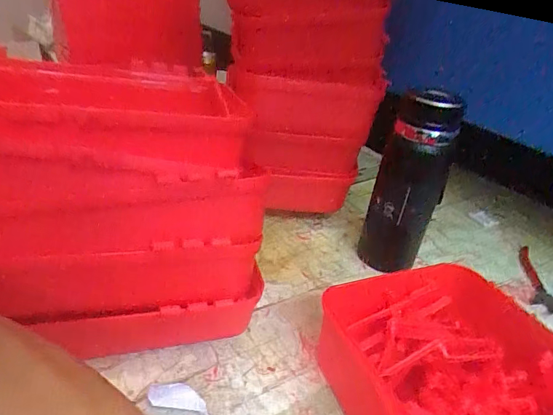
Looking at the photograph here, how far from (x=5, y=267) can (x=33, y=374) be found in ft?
0.416

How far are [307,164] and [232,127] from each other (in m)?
0.258

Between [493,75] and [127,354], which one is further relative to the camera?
[493,75]

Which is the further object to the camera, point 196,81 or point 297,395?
point 196,81

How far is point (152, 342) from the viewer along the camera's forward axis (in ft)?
1.321

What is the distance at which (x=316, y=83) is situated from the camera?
0.559m

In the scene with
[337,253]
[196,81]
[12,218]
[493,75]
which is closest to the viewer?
[12,218]

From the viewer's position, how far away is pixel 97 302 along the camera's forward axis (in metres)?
0.350

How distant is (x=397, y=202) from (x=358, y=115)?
126 millimetres

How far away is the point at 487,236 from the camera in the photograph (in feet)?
2.306

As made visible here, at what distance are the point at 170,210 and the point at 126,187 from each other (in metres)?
0.041

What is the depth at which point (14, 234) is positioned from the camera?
0.999ft

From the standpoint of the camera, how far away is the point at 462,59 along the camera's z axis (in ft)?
2.125

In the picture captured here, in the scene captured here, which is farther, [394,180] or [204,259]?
[394,180]

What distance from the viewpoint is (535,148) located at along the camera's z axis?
30.59 inches

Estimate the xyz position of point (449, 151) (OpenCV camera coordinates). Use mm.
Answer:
(204, -66, 510)

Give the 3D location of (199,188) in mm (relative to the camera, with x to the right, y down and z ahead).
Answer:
(-65, -16, 344)

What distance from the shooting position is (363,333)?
430mm

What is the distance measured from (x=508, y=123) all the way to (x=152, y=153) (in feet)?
2.181

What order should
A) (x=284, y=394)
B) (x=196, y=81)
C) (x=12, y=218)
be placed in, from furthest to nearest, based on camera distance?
1. (x=196, y=81)
2. (x=284, y=394)
3. (x=12, y=218)

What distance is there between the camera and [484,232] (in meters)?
0.713

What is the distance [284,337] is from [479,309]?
0.212 metres

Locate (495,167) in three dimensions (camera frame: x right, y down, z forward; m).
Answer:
(0.401, -0.073, 0.796)
